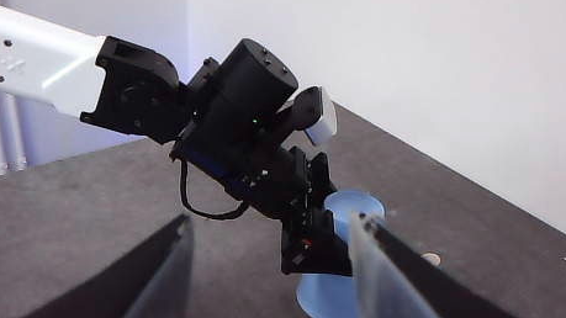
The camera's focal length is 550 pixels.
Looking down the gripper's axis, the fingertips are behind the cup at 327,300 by 0.317 m.
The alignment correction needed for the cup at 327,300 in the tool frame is 0.042 m to the right and 0.271 m down.
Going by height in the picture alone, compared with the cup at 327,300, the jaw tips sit higher.
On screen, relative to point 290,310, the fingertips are higher.
